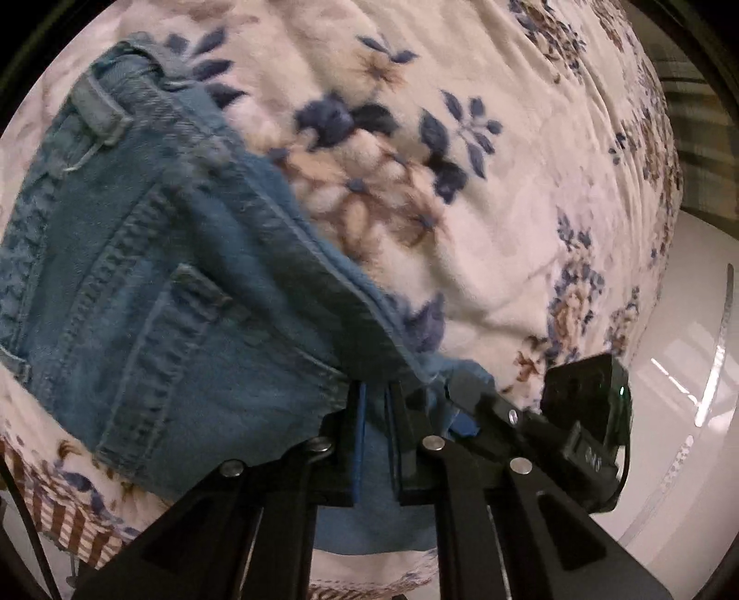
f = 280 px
I want to know how far the floral bedspread near (485, 185) is from the camera. Use mm. It may not be in the frame, in which case answer n/a.
170
What's the depth to the surface at (590, 283) (mm)?
281
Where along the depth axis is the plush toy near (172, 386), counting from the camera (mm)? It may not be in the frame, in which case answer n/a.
n/a
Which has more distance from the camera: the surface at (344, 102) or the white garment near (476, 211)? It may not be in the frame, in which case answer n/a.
n/a
Between the surface at (273, 137) and the surface at (547, 197), which is at greater depth?
surface at (547, 197)
